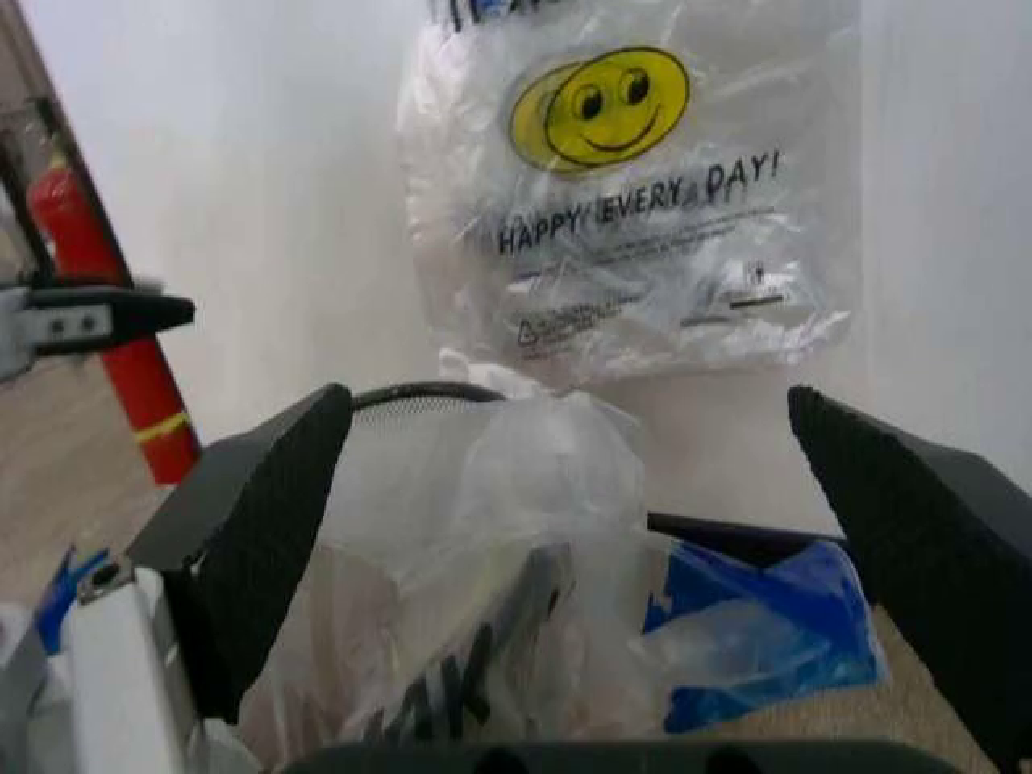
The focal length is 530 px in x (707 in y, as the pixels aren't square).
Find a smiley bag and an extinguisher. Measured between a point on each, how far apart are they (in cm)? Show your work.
Smiley bag: pixel (632, 170), depth ≈ 40.2 cm
Extinguisher: pixel (66, 216), depth ≈ 79.9 cm
Difference in the image plane ≈ 78.4 cm
Depth difference = 79.9 - 40.2 = 39.7 cm
Distance = sqrt(difference in the image plane^2 + depth difference^2) = sqrt(78.4^2 + 39.7^2) = 87.9 cm
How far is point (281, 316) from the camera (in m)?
0.689
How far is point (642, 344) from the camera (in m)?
0.429
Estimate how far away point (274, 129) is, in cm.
57.9
